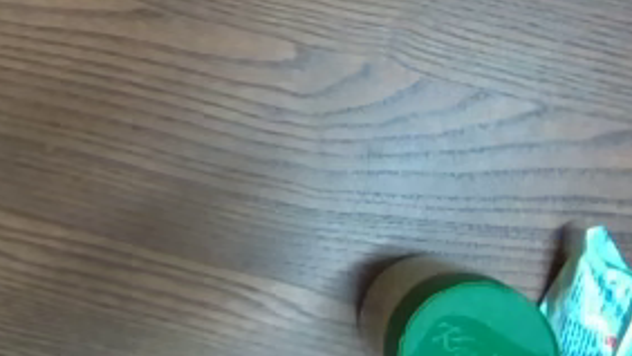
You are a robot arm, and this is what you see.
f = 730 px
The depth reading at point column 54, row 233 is 36.8 centimetres.
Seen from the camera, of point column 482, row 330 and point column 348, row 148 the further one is point column 348, row 148.
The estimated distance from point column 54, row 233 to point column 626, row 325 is 28.2 centimetres.
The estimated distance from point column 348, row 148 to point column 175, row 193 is 9.3 centimetres.
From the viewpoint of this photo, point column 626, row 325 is 36.7 centimetres away.
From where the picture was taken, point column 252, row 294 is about 38.1 centimetres away.
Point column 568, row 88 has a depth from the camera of 40.0 centimetres.
